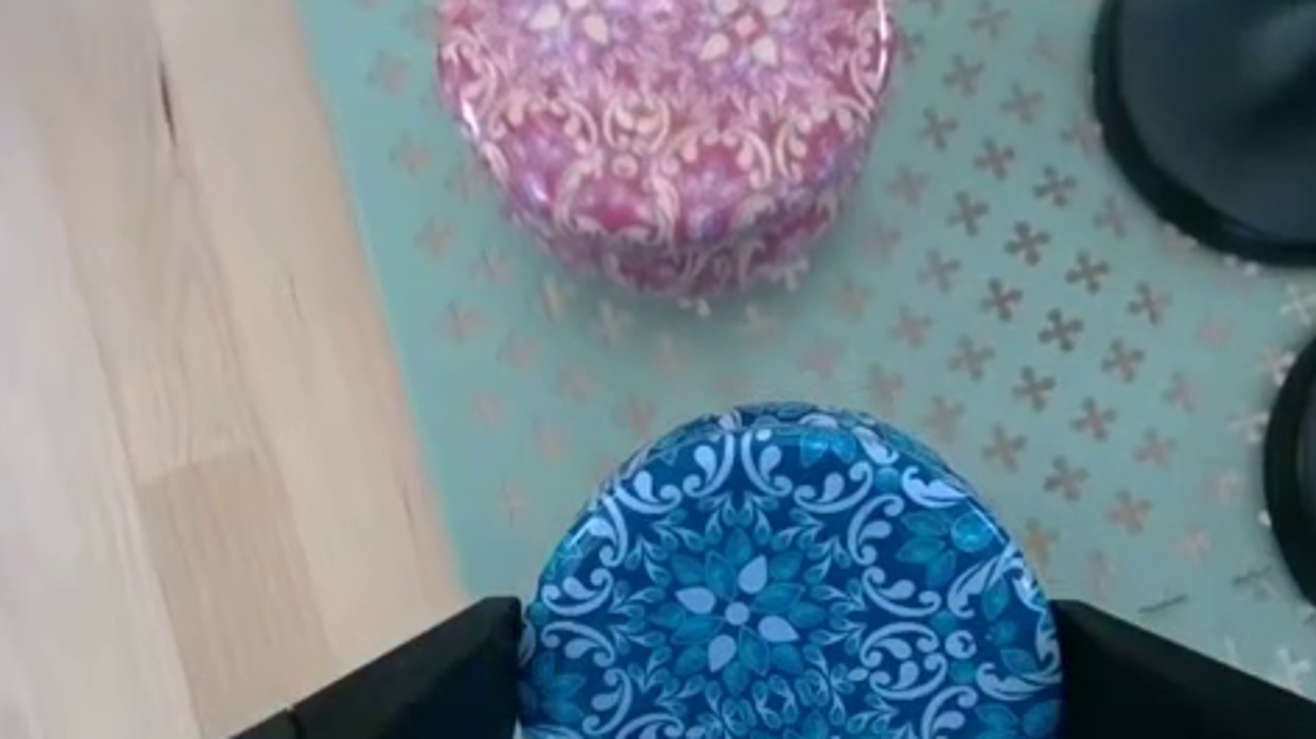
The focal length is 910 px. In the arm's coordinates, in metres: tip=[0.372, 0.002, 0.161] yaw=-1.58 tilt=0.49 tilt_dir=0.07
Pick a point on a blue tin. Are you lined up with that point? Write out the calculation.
Blue tin: pixel (790, 659)
Spot straight below the gripper: (794, 638)
Offset right in the picture ≈ -0.001 m
Offset up in the picture ≈ -0.002 m
Picture right, in the arm's axes = (cos(yaw), sin(yaw)) = (cos(-1.58), sin(-1.58)) = (-0.009, -1.000)
Picture up, in the arm's axes = (-sin(yaw), cos(yaw)) = (1.000, -0.009)
Move = offset right × picture right + offset up × picture up = -0.001 × (-0.009, -1.000) + (-0.002) × (1.000, -0.009) = (-0.002, 0.001) m
New position = tip + move = (0.372, 0.002) + (-0.002, 0.001) = (0.370, 0.003) m
Length of the move = √((-0.002)² + 0.001²) = 0.002 m
Lined up (within 0.02 m)? 0.002 < 0.02, so yes
